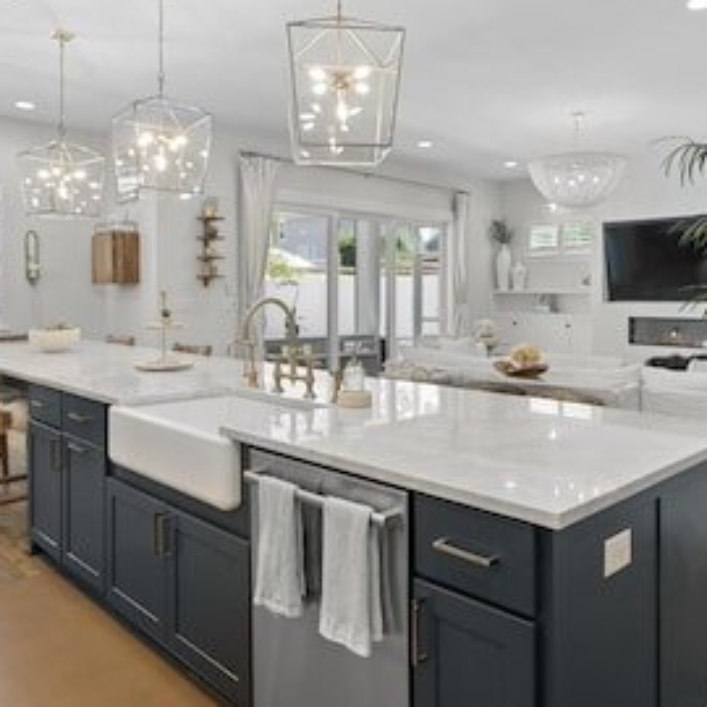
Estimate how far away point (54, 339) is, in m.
4.570
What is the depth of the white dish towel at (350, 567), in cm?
160.6
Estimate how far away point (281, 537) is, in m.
1.814
